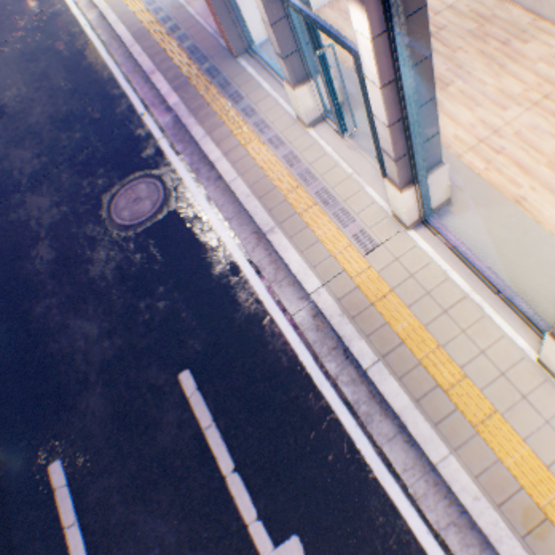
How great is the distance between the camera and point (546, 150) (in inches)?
277

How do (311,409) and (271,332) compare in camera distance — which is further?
(271,332)

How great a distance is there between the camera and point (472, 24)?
8809 mm

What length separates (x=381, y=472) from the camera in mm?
5961

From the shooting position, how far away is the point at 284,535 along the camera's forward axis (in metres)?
6.02

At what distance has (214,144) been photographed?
9429 millimetres

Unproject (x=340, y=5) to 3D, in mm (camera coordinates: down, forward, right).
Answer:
(-5667, 10336, 1354)

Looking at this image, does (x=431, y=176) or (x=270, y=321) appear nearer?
(x=431, y=176)

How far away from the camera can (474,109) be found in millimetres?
7849

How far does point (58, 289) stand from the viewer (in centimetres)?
919

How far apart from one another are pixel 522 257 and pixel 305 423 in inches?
140

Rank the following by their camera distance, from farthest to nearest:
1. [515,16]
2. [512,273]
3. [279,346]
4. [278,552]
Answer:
[515,16], [279,346], [512,273], [278,552]

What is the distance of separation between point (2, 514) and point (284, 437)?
403 centimetres

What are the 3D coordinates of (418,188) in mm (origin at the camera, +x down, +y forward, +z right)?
(-1173, 6523, 1886)

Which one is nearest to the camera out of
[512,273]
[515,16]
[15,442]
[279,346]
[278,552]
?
[278,552]

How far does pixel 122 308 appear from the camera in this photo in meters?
8.51

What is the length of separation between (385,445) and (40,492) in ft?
15.5

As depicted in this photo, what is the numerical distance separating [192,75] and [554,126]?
7114 millimetres

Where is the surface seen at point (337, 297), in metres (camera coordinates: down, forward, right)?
(0.27, 7.04, 0.87)

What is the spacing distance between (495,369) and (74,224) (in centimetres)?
778

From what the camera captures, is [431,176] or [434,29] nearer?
[431,176]

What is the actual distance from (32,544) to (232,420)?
2958 mm

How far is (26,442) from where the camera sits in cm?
787
